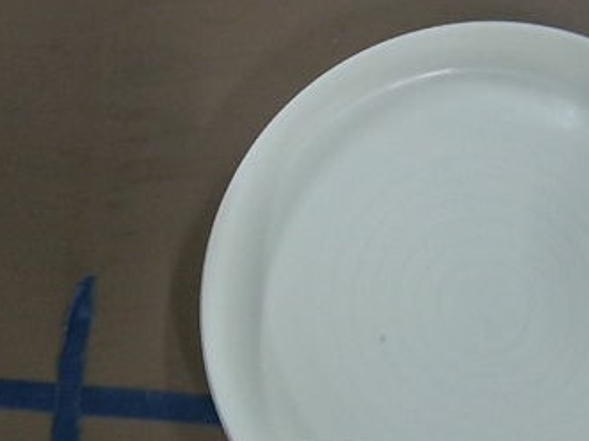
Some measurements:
Prompt: does the spot at (25,47) exceed 20 cm in distance from the camera
Return JSON.
Response: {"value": true}

Prompt: does the spot at (554,260) exceed 10 cm in distance from the camera
Return JSON.
Response: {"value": true}

Prompt: does the spot at (116,13) exceed 50 cm in distance from the camera
Return JSON.
Response: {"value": false}

Prompt: does the spot at (511,75) exceed 20 cm in distance from the camera
Return JSON.
Response: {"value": true}

Prompt: does the spot at (456,159) exceed 20 cm in distance from the camera
Return JSON.
Response: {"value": true}

Prompt: does the spot at (481,248) exceed 10 cm in distance from the camera
Return JSON.
Response: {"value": true}

